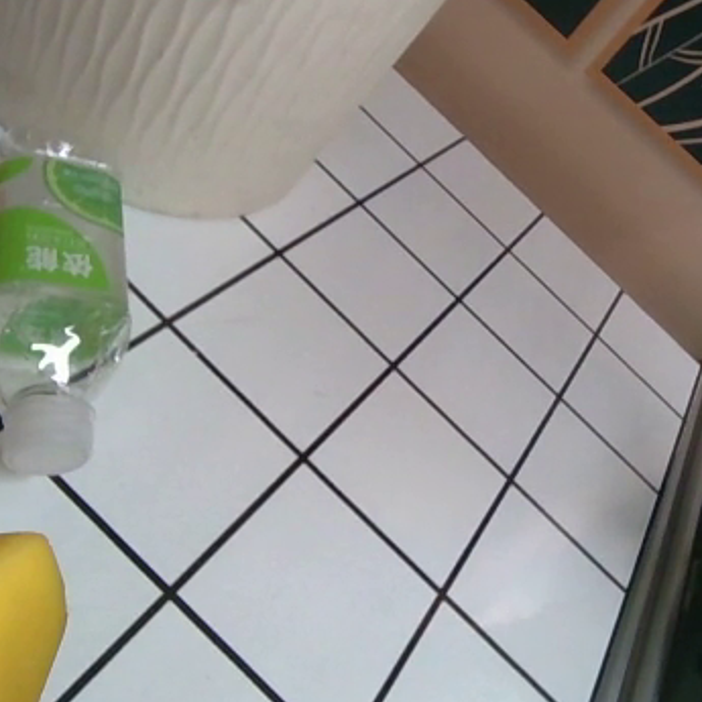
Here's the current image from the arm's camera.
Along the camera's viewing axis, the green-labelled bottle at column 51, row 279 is 33.0 cm out.
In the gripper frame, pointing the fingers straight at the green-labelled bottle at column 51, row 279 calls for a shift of 16.4 cm to the left and 7.3 cm down.
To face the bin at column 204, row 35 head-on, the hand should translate 11.8 cm to the left and 0.8 cm up.
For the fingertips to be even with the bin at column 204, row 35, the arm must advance 32.7 cm.
